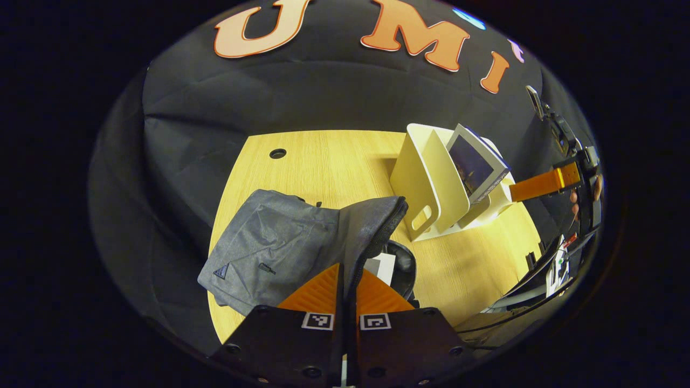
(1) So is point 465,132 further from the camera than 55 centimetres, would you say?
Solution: no
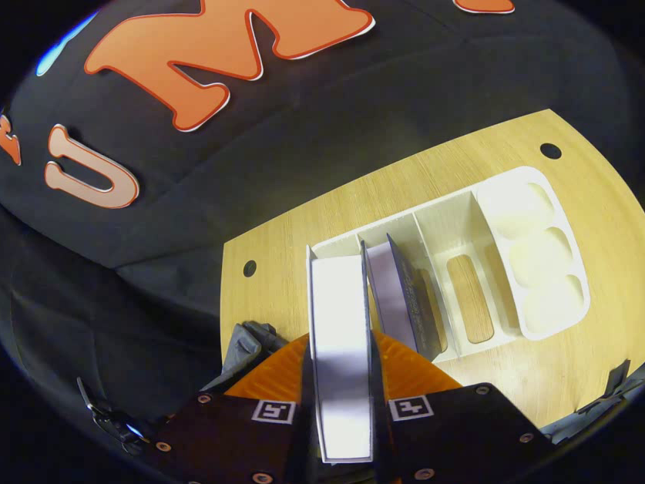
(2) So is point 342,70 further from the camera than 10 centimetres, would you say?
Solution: yes
